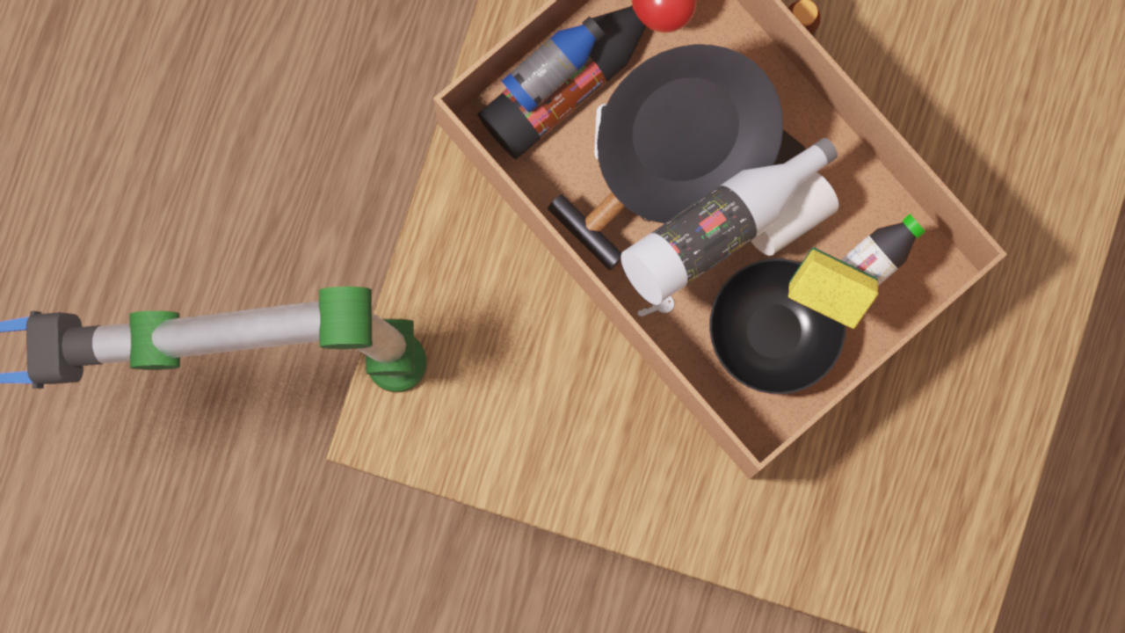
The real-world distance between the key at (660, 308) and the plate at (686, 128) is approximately 26 cm.
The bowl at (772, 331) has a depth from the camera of 369 cm.
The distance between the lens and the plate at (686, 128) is 356 cm.
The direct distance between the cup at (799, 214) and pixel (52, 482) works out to 146 cm.
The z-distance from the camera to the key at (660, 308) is 369 cm.
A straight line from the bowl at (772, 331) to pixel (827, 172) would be 22 cm long.
